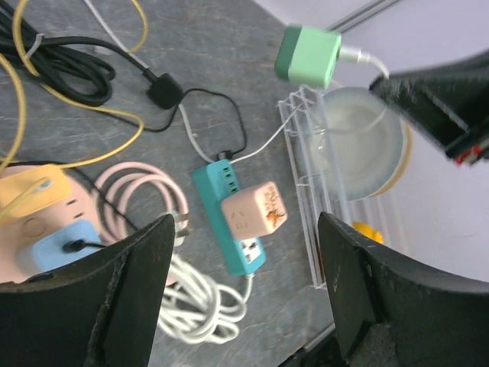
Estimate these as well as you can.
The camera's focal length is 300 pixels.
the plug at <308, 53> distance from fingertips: 161 millimetres
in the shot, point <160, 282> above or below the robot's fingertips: below
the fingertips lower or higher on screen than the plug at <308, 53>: lower
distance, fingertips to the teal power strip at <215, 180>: 249 millimetres
